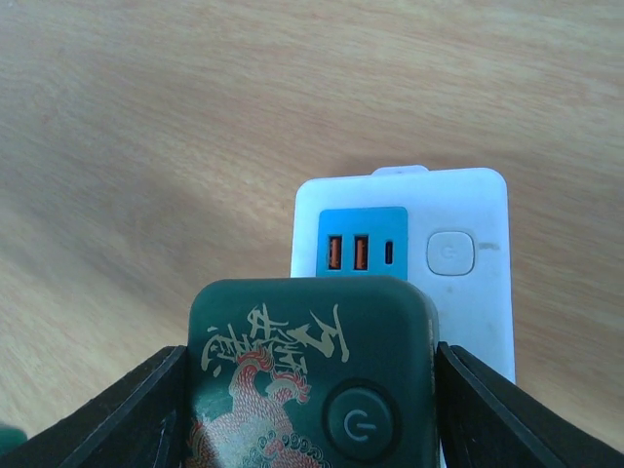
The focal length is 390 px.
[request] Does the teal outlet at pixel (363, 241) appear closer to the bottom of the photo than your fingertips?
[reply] No.
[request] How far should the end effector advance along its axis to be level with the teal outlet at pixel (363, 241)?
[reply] 55 mm along the approach axis.
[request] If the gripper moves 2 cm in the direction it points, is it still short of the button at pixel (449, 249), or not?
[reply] Yes.
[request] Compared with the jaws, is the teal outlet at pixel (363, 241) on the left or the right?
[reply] Should be right.
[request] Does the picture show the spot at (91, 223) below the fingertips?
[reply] No.
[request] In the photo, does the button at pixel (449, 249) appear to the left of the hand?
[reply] No.
